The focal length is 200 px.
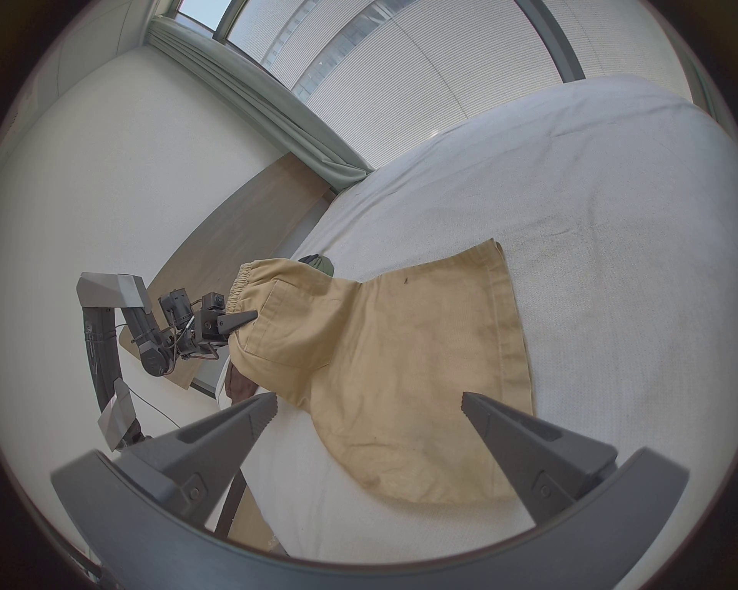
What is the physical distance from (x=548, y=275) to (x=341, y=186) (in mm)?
1347

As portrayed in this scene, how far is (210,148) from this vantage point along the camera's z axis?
0.81m

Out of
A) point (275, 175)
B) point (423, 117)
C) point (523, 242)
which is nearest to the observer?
point (523, 242)

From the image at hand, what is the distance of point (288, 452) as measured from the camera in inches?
9.31

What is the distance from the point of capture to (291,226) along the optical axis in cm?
110.3

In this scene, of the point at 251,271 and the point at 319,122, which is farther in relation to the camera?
the point at 319,122

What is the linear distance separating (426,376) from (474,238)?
0.19 m

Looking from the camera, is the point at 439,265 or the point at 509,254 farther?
the point at 439,265

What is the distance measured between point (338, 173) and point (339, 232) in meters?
0.73

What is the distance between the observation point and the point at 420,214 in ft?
1.29

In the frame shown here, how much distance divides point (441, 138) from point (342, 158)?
0.65 meters

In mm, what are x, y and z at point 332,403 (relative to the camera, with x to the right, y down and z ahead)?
(-46, 139, 237)

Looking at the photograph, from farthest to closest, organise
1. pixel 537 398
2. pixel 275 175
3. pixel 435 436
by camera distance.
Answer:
pixel 275 175 → pixel 435 436 → pixel 537 398

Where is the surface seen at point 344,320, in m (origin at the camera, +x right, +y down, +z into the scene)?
(-0.039, 0.040, 0.321)

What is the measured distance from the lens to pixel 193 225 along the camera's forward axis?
760 millimetres

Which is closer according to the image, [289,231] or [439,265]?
[439,265]

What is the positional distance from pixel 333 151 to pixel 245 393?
4.319 ft

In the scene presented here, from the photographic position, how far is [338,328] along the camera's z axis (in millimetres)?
313

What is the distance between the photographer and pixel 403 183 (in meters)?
0.60

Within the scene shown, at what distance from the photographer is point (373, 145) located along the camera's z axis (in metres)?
1.07

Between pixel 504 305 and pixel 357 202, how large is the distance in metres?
0.78

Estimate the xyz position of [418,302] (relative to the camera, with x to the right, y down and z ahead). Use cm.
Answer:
(6.3, 0.8, 24.5)

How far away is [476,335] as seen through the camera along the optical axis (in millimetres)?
175
